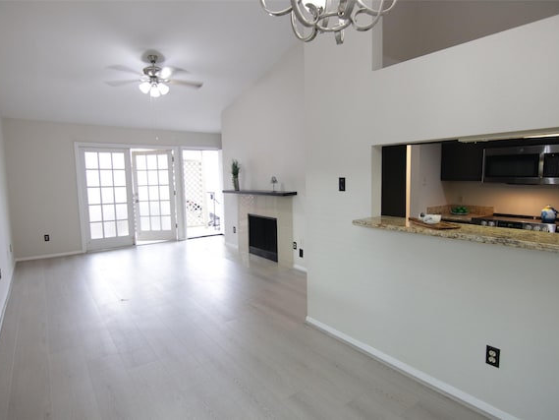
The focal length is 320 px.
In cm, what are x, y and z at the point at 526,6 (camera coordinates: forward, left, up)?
(274, -208, 172)

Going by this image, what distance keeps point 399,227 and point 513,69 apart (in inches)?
39.6

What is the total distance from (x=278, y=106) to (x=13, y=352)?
4.09 meters

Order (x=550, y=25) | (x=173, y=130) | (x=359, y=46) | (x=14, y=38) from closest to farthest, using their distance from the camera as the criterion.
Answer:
(x=550, y=25) < (x=359, y=46) < (x=14, y=38) < (x=173, y=130)

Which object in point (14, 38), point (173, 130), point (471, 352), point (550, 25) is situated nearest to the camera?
point (550, 25)

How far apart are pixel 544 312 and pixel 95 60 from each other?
15.9ft

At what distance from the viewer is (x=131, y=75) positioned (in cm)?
430

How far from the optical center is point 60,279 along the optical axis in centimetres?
437

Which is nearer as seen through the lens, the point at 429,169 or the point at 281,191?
the point at 429,169

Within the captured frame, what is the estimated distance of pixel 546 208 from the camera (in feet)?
10.8

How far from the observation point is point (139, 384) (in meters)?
2.13

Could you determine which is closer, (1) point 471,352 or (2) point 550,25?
(2) point 550,25

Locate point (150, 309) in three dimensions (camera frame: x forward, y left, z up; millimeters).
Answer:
(3332, 1360, -1046)

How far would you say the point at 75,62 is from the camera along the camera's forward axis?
385cm

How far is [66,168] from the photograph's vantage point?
570 centimetres

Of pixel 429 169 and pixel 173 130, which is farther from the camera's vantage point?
pixel 173 130

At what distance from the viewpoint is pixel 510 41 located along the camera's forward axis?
1.63 metres

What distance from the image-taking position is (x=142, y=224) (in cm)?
693

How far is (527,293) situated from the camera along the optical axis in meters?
1.67

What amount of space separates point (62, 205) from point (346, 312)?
18.1 feet

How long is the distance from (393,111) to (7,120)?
613cm

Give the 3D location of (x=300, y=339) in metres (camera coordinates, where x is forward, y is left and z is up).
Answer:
(2.67, -0.17, -1.08)

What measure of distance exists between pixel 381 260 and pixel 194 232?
6.44 m
